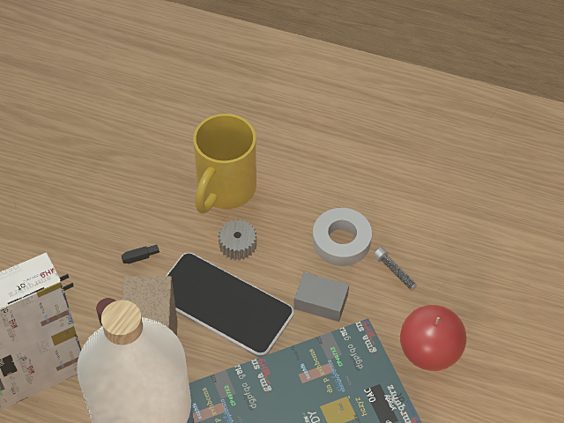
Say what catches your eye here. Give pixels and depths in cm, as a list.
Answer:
- phone (228, 305): 120.7 cm

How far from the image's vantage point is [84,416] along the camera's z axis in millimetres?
1142

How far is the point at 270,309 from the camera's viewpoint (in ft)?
3.952

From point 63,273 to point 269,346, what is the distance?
0.802 ft

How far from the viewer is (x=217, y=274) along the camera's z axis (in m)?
1.229

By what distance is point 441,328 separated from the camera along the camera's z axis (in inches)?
44.61

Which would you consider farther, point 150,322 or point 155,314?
point 155,314

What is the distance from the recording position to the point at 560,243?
49.82 inches

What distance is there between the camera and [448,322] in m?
1.138

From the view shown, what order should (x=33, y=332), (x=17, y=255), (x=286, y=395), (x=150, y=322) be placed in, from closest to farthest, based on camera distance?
(x=150, y=322)
(x=33, y=332)
(x=286, y=395)
(x=17, y=255)

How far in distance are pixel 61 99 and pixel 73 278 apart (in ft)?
0.842

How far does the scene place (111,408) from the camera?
89.3cm

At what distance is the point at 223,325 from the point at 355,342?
14.0cm

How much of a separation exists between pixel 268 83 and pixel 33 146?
0.967 feet

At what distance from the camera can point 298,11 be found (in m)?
2.607

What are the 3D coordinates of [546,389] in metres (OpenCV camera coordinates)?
(0.273, 0.183, 1.165)

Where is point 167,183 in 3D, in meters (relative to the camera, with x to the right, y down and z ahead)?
(-0.132, -0.032, 1.306)

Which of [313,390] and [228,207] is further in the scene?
[228,207]
